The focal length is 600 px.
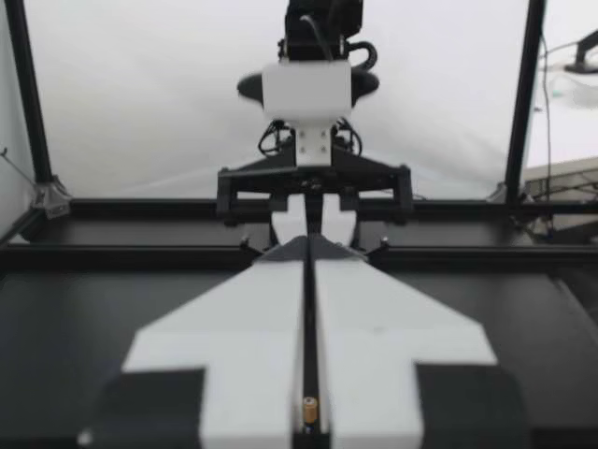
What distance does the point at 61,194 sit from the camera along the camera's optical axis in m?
0.970

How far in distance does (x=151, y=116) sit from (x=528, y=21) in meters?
0.598

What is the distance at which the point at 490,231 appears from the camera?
0.888 meters

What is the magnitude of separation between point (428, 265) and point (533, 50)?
37.9 centimetres

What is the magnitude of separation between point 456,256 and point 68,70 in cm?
64.7

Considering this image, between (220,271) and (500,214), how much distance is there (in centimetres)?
45.5

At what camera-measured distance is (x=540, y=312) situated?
693 mm

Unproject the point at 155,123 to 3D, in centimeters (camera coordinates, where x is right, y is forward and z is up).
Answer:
(-26.1, 96.0, 15.8)

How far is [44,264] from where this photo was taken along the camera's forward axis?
2.630ft

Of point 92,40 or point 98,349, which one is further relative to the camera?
point 92,40

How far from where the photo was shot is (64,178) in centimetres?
99.3

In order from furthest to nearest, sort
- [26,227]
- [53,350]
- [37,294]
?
[26,227] → [37,294] → [53,350]

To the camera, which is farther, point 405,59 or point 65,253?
point 405,59

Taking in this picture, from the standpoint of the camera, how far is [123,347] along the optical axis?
0.639 m

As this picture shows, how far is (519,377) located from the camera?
0.592 metres

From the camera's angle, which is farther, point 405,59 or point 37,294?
point 405,59

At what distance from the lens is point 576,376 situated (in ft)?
1.940

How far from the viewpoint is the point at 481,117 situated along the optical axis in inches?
37.83

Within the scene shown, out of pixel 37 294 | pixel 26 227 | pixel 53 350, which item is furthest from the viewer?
pixel 26 227

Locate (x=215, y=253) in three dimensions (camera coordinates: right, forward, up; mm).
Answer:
(-136, 797, -44)

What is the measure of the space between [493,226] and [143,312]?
20.65 inches

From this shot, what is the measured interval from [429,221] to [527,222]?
157 millimetres

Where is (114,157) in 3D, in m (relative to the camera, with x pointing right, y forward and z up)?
(-0.334, 0.982, 0.105)
